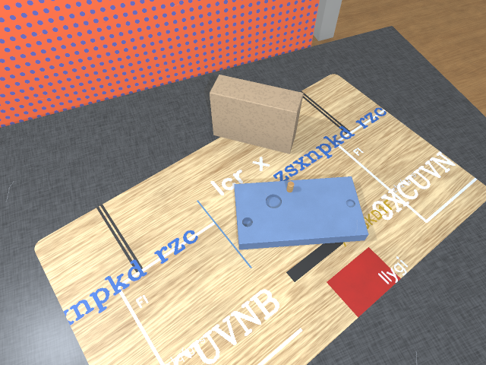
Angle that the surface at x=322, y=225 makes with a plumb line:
90°
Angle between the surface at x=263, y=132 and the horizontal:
90°
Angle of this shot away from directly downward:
33°
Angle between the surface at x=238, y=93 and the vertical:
90°
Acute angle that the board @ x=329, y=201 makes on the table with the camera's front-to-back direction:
85°
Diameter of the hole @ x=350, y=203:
1.0 cm
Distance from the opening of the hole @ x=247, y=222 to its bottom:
0.7 cm
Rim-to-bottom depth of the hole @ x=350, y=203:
0.4 cm
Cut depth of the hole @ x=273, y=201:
0.6 cm
